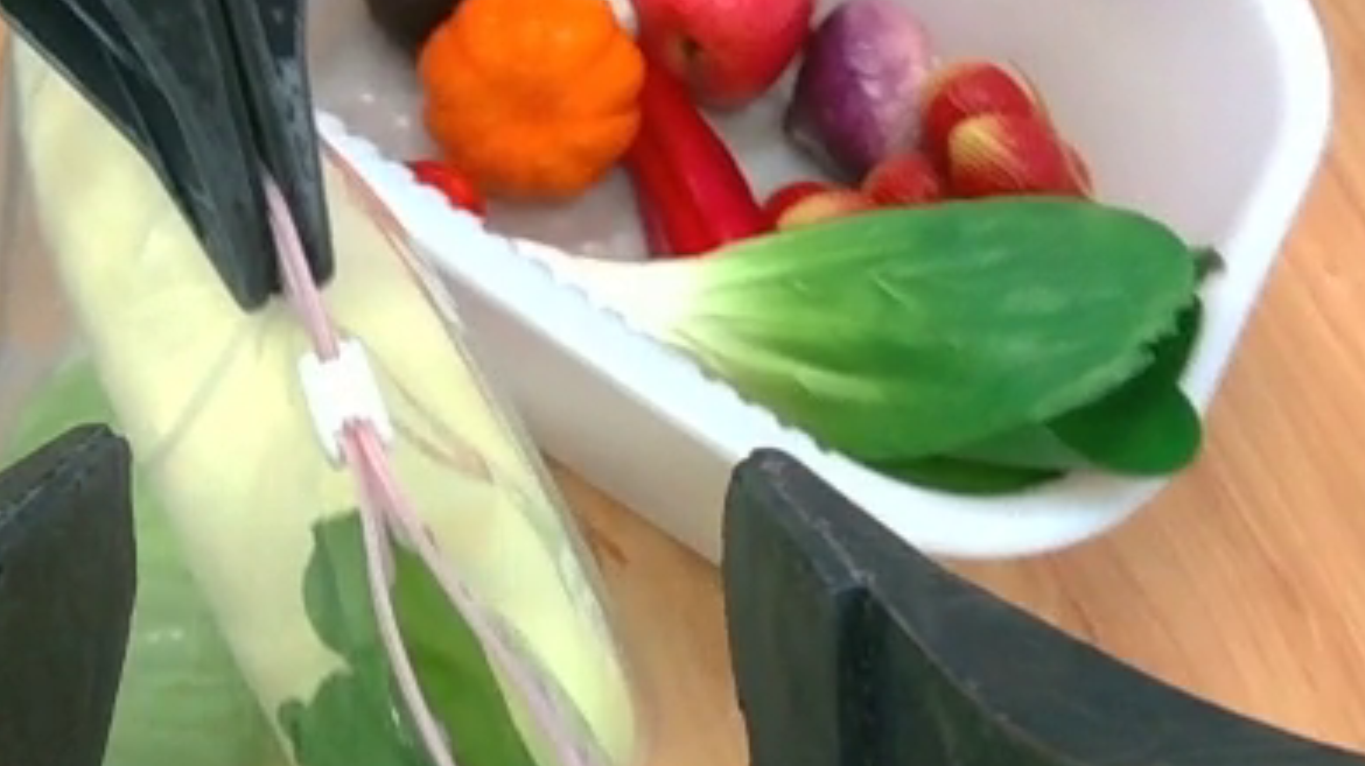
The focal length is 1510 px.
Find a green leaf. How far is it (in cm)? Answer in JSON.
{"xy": [918, 327], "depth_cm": 41.6}
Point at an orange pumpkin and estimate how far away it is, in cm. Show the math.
Pixel: (526, 64)
Opposite edges: (425, 89), (638, 89)
Size in pixels = 638 - 425 = 213 px
Physical size: about 7.6 cm
Depth = focal length * physical size / size in pixels = 1510 * 7.6 / 213 = 53.9 cm
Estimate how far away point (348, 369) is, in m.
0.215
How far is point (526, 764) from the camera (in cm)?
20.1
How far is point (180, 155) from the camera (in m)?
0.212
